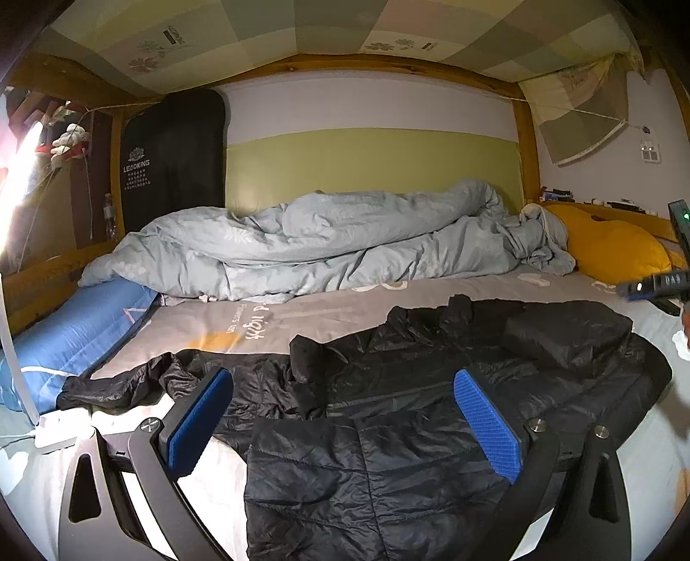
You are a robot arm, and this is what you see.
Q: Depth reading at the rumpled pale blue duvet located at 327,241?
[1] 121.1 cm [2] 67.5 cm [3] 37.6 cm [4] 21.0 cm
A: 2
Q: Give me the depth of the spot at pixel 177,209.
[1] 172.4 cm [2] 45.4 cm [3] 88.5 cm
A: 3
Q: What is the true 3D distance from the black quilted jacket located at 413,452 to the spot at pixel 354,216?
[1] 40.6 cm [2] 25.6 cm [3] 64.3 cm
A: 3
Q: Checking: how far is the rumpled pale blue duvet located at 327,241 from the grey bedsheet located at 327,311?
[1] 31.8 cm [2] 18.5 cm
A: 2
Q: How far is the spot at pixel 235,417 to the spot at pixel 475,499?
[1] 3.8 cm [2] 13.8 cm [3] 7.2 cm [4] 26.3 cm
A: 4
Q: I'm checking: the black quilted jacket located at 413,452 further than 10 cm from the camera?
[1] No [2] Yes
A: 2
